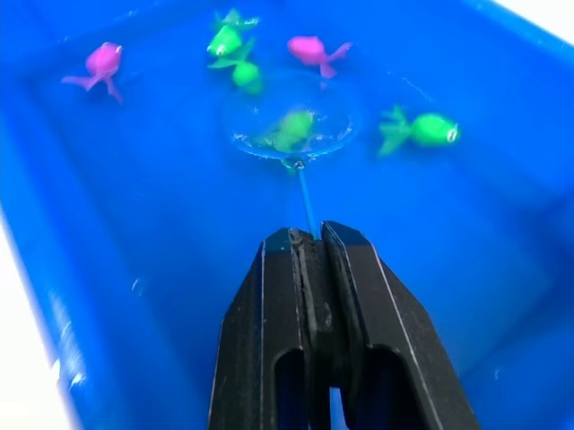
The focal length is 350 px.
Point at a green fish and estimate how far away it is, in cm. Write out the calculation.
Position in the image: (429, 130)
Edges: (381, 131), (449, 121)
Apparent size = sqrt((449 - 381)**2 + (131 - 121)**2) = 69 px
Physical size ~ 3.5 cm
Distance from the camera = focal length * physical size / apparent size = 350 * 3.5 / 69 = 17.8 cm
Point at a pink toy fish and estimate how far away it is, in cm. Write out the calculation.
Position in the image: (102, 63)
Edges: (93, 86), (108, 42)
Apparent size = sqrt((108 - 93)**2 + (86 - 42)**2) = 46 px
Physical size ~ 2.7 cm
Distance from the camera = focal length * physical size / apparent size = 350 * 2.7 / 46 = 20.5 cm
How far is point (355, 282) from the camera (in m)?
0.065
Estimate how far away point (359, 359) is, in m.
0.057
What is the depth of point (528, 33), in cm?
14.1
